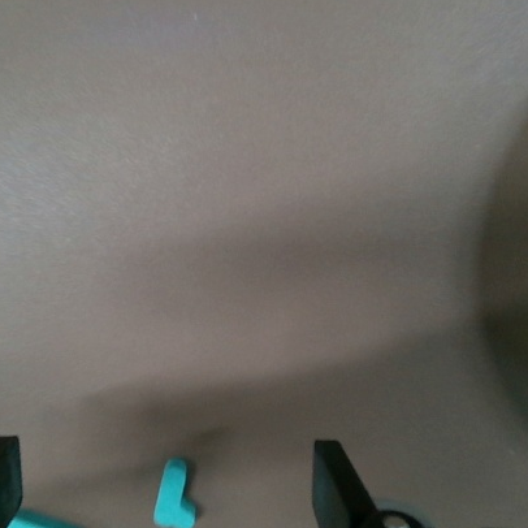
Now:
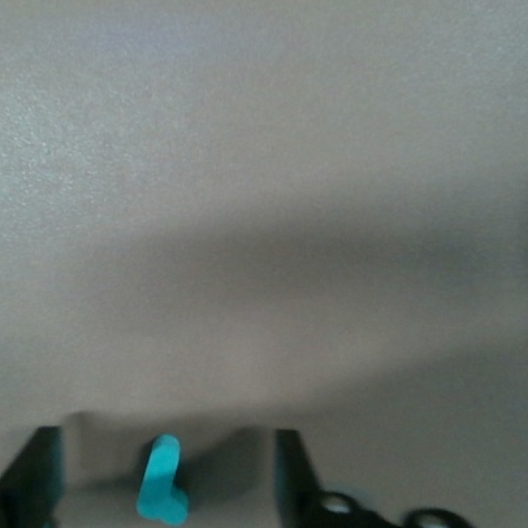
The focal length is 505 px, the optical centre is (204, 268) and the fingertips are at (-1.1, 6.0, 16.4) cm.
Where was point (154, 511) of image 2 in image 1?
[168, 519]
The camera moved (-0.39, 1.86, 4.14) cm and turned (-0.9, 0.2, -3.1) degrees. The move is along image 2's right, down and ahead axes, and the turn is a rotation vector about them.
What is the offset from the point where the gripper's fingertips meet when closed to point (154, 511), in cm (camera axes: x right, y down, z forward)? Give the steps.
In image 1: (168, 519)
Lens distortion: small
With the camera's turn undone = (168, 519) rotated by (0.9, -0.2, 3.1) degrees = (153, 507)
Disparity in y = 507 − 511 = -4 px, too small to triangulate
Estimated depth ≈ 15.8 cm
Right of the camera = (x − centre x) × depth ÷ focal length = (154 − 204) × 15.8 ÷ 505 = -1.6 cm
Down from the camera = (y − centre y) × depth ÷ focal length = (511 − 268) × 15.8 ÷ 505 = 7.6 cm
From the fingertips = (right, down, depth) − fingertips = (-1.6, 7.6, 15.8) − (-1.1, 6.0, 16.4) = (-0.5, 1.6, -0.6) cm
Is that point where the fingertips would close? maybe
